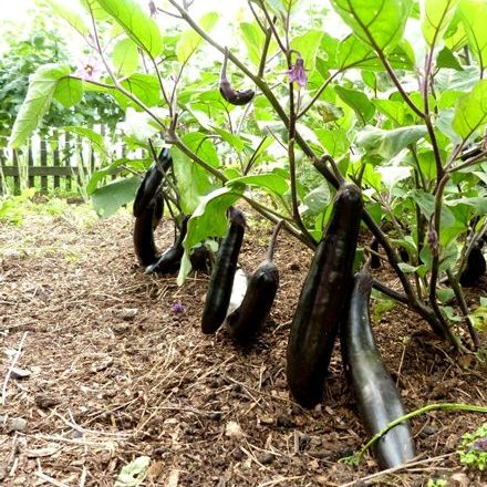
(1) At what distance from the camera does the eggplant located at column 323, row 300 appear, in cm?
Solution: Somewhere near 89.3cm.
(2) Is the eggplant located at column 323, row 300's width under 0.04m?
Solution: no
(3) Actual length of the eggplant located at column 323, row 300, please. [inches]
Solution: close to 9.7in
